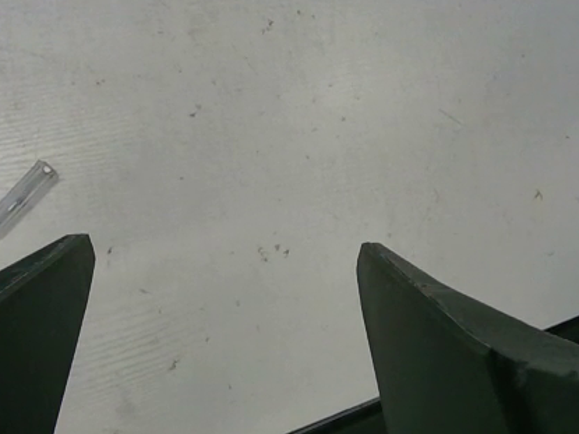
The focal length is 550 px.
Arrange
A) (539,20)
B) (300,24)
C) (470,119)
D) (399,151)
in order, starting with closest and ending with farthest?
(300,24), (399,151), (470,119), (539,20)

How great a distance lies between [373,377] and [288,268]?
0.100m

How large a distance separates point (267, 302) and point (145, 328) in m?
0.079

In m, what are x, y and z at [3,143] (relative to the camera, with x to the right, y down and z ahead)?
(-0.158, -0.041, 0.289)

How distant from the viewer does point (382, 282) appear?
0.420ft

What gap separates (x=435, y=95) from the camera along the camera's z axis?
1.373 feet

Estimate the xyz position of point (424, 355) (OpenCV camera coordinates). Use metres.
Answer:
(0.023, 0.024, 0.099)

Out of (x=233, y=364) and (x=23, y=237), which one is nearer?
(x=23, y=237)

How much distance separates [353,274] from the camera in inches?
15.15

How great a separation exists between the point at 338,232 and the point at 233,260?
78mm

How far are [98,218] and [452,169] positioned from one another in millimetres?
262

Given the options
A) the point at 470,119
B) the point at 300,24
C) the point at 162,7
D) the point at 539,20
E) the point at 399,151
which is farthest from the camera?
the point at 539,20

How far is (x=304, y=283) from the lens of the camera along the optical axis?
36.9 centimetres

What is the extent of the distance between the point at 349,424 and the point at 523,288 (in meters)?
0.181

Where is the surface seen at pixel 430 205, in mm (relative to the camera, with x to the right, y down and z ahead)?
(103, -9, 414)

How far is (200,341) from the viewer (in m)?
0.337

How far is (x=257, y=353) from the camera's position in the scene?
35.3 cm

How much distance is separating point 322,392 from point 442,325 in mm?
298

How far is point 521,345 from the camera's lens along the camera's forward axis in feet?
0.274

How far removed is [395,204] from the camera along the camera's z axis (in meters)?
0.401

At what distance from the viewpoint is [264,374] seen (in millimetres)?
355

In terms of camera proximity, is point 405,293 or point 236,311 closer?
point 405,293

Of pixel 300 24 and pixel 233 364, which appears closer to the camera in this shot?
pixel 233 364
